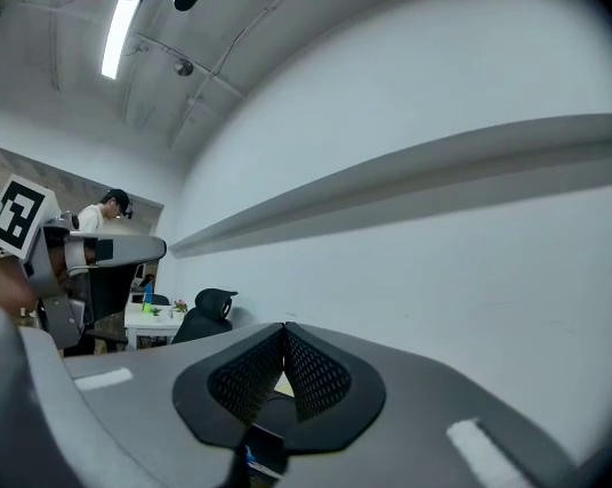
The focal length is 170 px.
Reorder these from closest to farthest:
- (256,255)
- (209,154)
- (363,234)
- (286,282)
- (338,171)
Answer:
(338,171), (363,234), (286,282), (256,255), (209,154)

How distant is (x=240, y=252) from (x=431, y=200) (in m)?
0.994

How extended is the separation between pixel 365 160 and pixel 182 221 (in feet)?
6.432

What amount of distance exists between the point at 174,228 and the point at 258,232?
1697 millimetres

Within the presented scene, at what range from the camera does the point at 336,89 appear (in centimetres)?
62.7

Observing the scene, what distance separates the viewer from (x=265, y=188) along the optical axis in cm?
75.3

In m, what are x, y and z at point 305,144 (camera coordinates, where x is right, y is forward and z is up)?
(0.004, 0.661, 0.417)

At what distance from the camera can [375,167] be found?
49.5cm

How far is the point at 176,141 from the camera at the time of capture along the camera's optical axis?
1.939 metres

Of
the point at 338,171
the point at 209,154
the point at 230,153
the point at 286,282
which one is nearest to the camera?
the point at 338,171

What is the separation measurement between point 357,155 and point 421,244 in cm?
33.3

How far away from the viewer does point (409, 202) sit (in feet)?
1.706

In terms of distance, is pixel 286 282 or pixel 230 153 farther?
pixel 230 153

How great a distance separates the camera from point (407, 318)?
462 mm

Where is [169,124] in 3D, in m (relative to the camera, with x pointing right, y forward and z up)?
(-1.987, 1.781, 1.796)

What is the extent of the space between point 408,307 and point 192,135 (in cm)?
293.4

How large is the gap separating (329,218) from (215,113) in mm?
2025

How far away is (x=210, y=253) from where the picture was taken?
1299 millimetres

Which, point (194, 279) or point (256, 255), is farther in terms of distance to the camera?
point (194, 279)

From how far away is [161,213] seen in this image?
6.505ft

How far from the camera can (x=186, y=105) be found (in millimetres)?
1555

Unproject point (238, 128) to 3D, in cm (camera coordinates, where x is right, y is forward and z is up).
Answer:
(-56.5, 124.0, 100.2)

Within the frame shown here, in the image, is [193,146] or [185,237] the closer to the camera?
[185,237]
